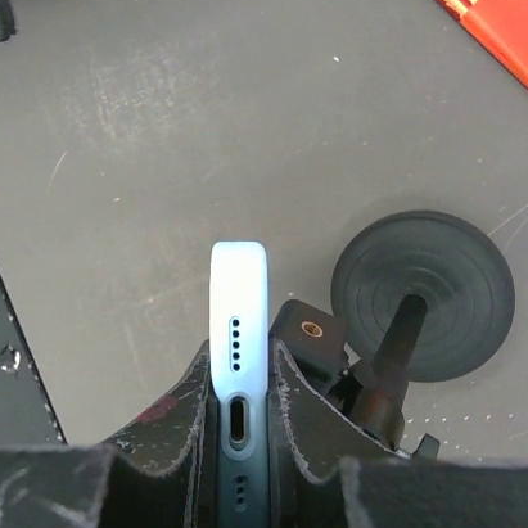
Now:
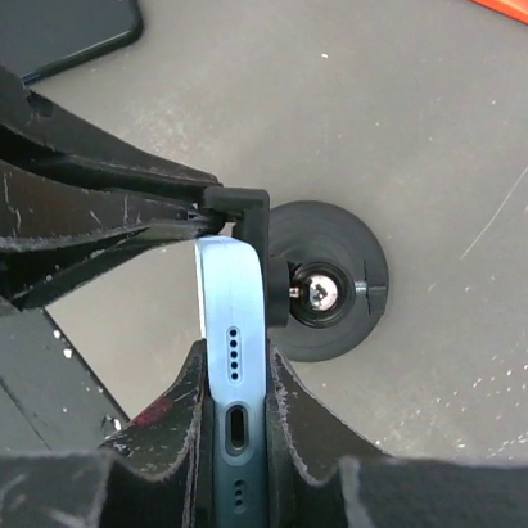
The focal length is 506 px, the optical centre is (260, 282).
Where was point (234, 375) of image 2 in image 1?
moved
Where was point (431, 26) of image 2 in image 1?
[446, 66]
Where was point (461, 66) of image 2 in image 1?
[462, 115]
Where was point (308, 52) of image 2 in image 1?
[322, 50]
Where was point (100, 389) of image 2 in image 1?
[11, 317]
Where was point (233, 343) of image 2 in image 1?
moved
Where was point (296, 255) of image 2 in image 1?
hidden
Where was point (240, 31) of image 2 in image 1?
[262, 5]
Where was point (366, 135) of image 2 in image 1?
[351, 151]
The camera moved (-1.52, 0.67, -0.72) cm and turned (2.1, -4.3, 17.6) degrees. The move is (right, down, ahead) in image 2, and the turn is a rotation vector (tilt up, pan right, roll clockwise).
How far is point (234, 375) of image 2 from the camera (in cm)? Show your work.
Same point in image 1: it moved, so can't triangulate
Depth ~ 9.9 cm
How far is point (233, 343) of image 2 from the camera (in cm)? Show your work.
Same point in image 1: it moved, so can't triangulate
Depth ~ 10.3 cm
